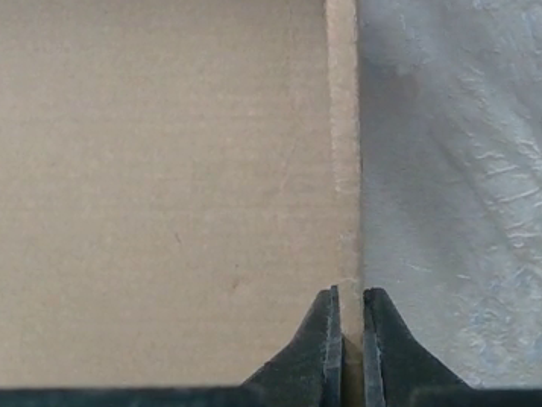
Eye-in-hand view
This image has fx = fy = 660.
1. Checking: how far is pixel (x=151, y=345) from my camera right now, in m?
Somewhere near 0.186 meters.
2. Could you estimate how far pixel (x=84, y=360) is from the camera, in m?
Roughly 0.189 meters.
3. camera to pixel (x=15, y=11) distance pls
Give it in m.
Estimated at 0.184 meters.
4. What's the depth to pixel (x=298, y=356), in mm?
The camera is 101 millimeters from pixel (x=298, y=356).
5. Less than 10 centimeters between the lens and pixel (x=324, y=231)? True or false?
false
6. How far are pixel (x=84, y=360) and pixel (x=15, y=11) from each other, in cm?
About 9.6 centimeters apart.
